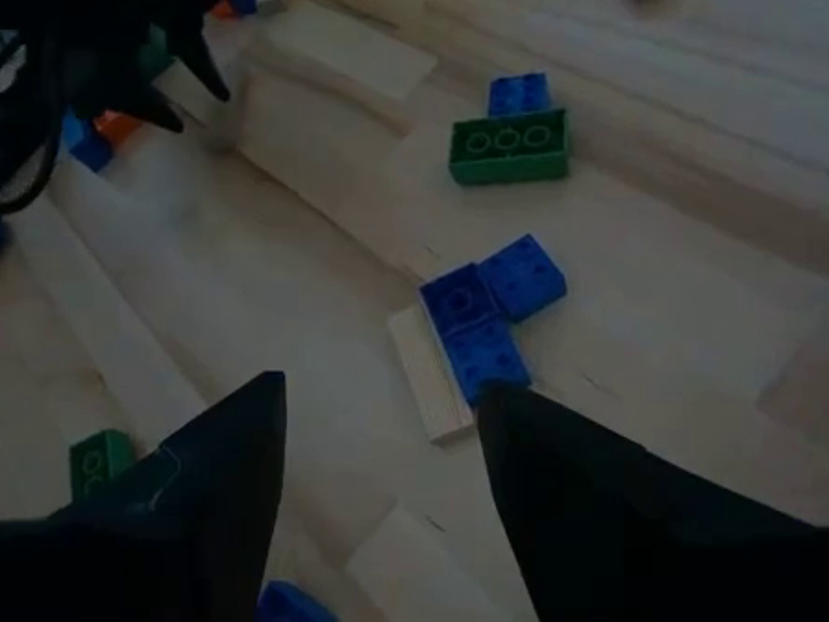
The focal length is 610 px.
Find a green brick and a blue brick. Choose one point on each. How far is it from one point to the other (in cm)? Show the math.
Green brick: at (506, 149), depth ≈ 33.5 cm
Blue brick: at (522, 276), depth ≈ 30.2 cm
Difference across the image ≈ 7.2 cm
Depth difference = 33.5 - 30.2 = 3.3 cm
Total distance = sqrt(difference across the image^2 + depth difference^2) = sqrt(7.2^2 + 3.3^2) = 7.9 cm
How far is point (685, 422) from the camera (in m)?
0.263
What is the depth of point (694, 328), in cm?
27.8
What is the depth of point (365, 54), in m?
0.447
